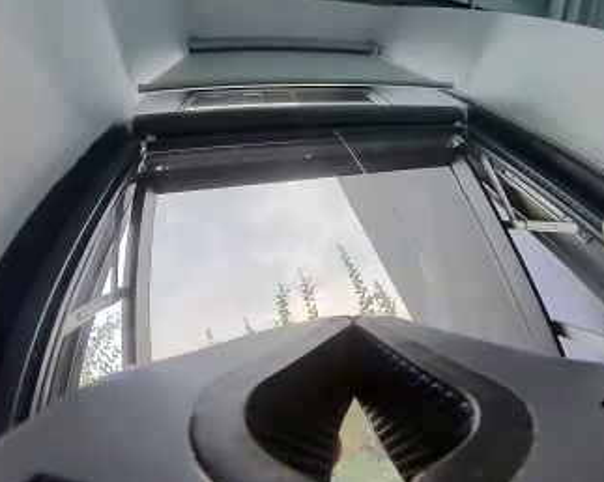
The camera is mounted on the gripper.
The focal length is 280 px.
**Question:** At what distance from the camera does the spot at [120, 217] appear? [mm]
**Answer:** 417 mm

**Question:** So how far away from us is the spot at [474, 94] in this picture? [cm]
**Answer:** 54.9 cm

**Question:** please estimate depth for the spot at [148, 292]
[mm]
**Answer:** 443 mm

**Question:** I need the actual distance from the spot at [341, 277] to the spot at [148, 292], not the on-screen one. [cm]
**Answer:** 30.7 cm

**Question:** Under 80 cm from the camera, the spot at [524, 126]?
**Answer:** Yes

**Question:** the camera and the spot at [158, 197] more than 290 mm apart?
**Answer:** Yes

